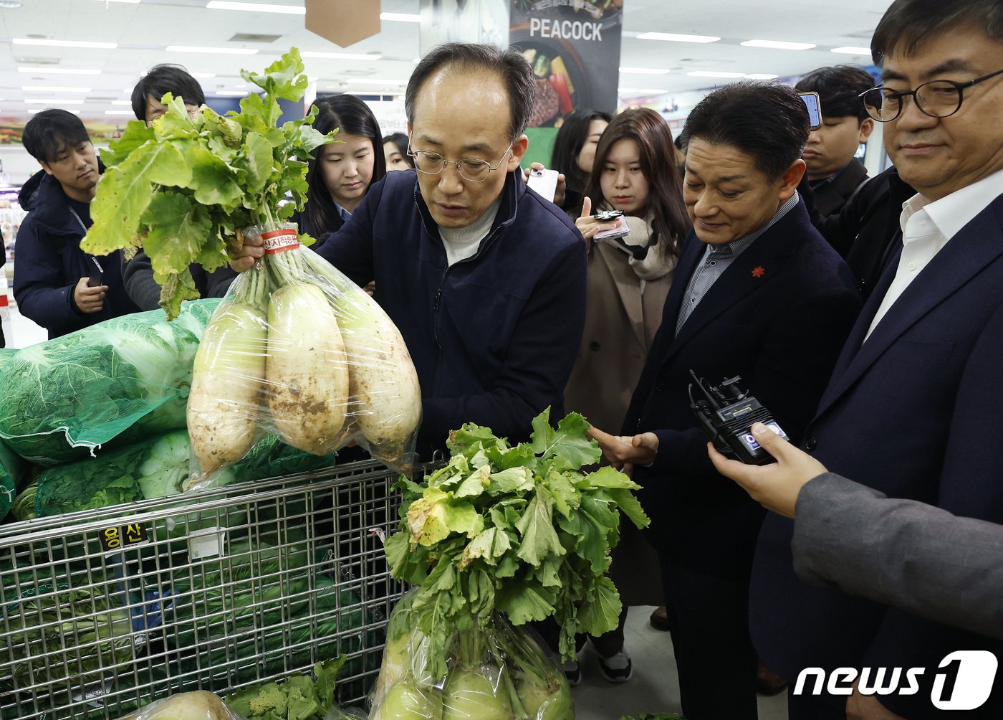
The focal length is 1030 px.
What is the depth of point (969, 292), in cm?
122.2
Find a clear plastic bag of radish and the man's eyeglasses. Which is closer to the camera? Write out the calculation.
Clear plastic bag of radish: pixel (300, 366), depth ≈ 128.6 cm
Man's eyeglasses: pixel (463, 166), depth ≈ 153.6 cm
Depths: 128.6 < 153.6
Closer to the camera: clear plastic bag of radish
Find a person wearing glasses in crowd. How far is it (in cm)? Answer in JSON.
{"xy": [468, 251], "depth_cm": 167.4}
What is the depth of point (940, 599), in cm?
112.3
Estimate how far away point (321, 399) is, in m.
1.295
